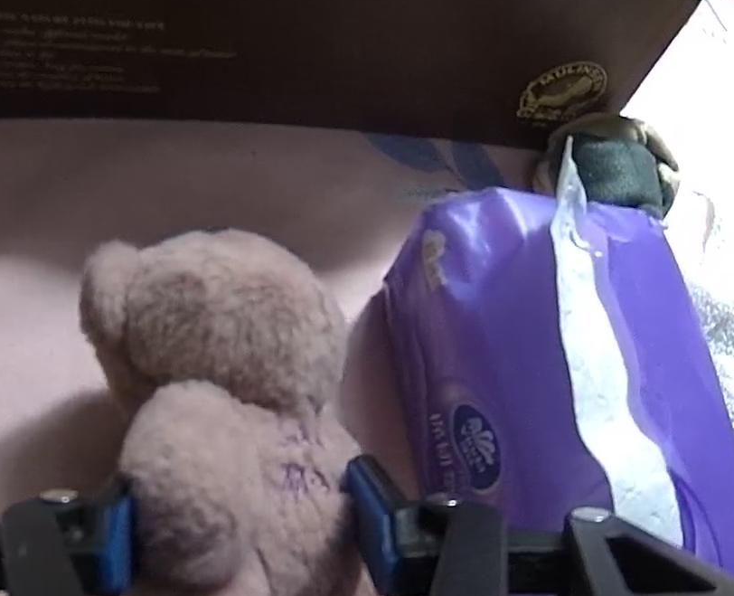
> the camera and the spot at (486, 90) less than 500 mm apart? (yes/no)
yes
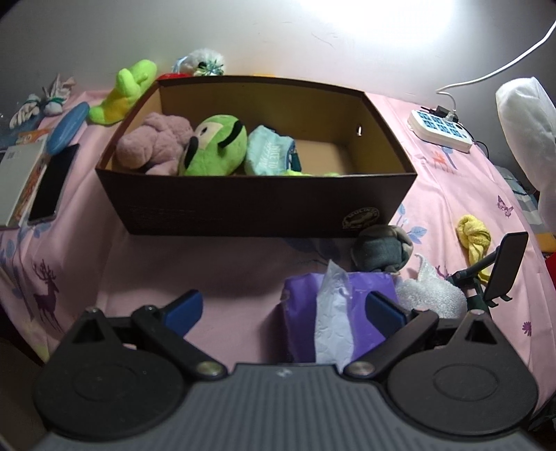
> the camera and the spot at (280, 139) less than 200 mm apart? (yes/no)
no
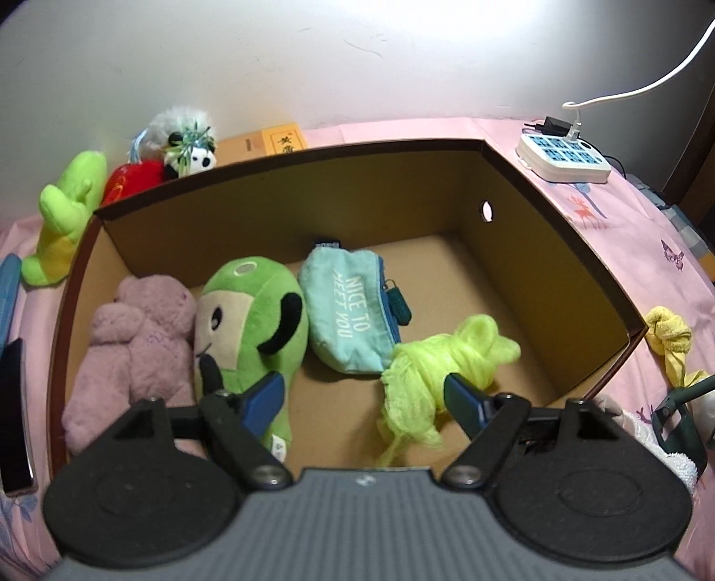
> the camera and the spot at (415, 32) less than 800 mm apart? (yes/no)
yes
